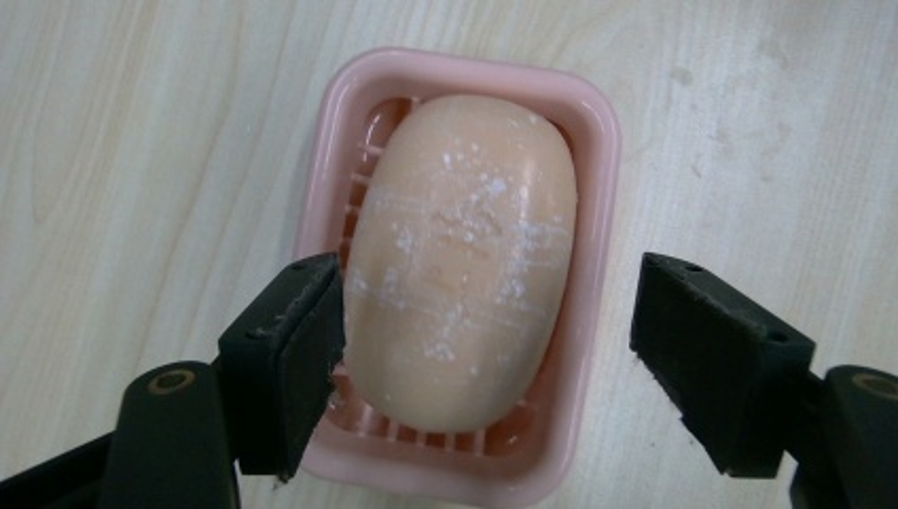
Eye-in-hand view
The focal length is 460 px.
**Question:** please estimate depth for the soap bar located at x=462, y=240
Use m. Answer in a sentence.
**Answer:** Looking through the camera, the soap bar located at x=462, y=240 is about 0.114 m away.

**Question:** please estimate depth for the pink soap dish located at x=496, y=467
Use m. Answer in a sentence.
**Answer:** Looking through the camera, the pink soap dish located at x=496, y=467 is about 0.131 m away.

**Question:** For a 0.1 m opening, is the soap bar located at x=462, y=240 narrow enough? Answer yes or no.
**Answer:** Yes.

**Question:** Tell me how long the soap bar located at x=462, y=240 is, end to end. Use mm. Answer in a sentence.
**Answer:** At full length, the soap bar located at x=462, y=240 measures close to 90 mm.

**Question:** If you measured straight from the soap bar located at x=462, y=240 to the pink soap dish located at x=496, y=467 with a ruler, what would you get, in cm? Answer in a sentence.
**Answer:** The distance of the soap bar located at x=462, y=240 from the pink soap dish located at x=496, y=467 is about 6.7 cm.

